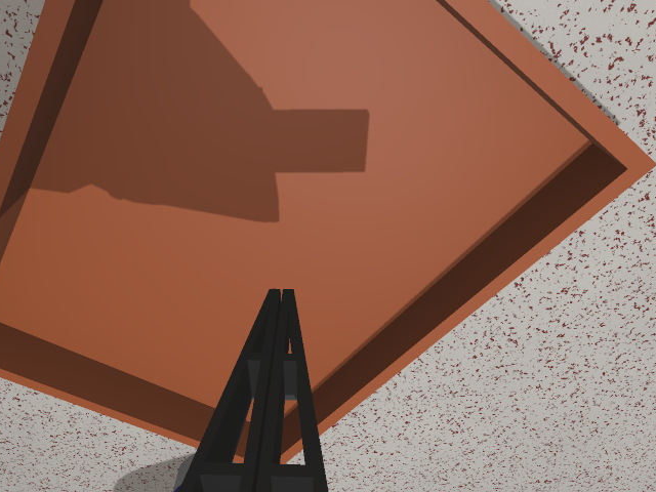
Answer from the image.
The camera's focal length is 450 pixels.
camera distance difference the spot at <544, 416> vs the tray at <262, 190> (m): 0.08
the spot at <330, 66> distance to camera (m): 0.13
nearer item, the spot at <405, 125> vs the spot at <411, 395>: spot at <405, 125>
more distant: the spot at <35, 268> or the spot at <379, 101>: spot at <35, 268>
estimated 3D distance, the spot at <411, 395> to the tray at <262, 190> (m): 0.13
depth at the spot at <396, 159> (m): 0.15
